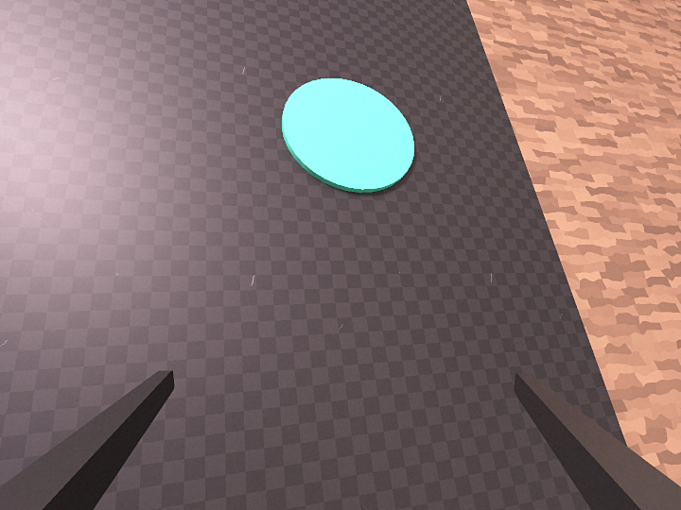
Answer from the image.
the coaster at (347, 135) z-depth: 28.8 cm
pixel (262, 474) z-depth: 19.2 cm
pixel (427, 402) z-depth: 22.9 cm
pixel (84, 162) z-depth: 22.9 cm
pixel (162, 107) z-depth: 25.9 cm
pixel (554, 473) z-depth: 23.4 cm
